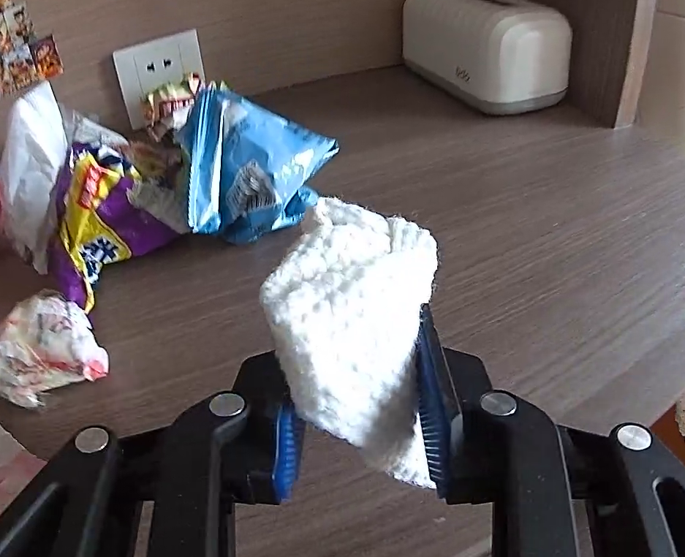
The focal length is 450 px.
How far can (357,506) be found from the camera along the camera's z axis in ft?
0.507

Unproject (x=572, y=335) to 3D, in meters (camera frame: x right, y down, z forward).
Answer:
(0.111, 0.031, 0.199)

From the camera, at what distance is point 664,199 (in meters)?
0.263

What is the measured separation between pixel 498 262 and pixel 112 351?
21.3cm

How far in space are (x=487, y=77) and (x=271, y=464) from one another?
0.356 metres

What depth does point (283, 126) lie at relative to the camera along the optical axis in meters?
0.227

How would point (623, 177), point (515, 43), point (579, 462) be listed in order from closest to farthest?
1. point (579, 462)
2. point (623, 177)
3. point (515, 43)

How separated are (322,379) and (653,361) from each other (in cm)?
18.3

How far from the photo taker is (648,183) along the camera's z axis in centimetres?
27.8

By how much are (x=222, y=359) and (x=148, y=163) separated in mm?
119

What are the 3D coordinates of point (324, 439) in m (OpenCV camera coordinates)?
(-0.008, 0.066, 0.176)

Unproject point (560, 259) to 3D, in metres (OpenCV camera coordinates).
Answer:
(0.123, -0.008, 0.234)

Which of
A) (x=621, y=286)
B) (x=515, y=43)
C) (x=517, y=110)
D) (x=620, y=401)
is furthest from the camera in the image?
(x=517, y=110)

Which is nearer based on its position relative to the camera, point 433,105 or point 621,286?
point 621,286

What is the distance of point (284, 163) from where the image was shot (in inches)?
8.61

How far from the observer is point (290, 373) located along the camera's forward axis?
0.090 m

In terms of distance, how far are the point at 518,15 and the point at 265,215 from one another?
271mm

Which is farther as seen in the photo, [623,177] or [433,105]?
[433,105]

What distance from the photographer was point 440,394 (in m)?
0.085

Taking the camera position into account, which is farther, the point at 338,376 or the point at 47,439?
the point at 47,439

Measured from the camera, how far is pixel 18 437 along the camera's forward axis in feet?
0.564

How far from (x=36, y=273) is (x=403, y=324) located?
27.4cm

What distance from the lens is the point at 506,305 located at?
21.7 cm
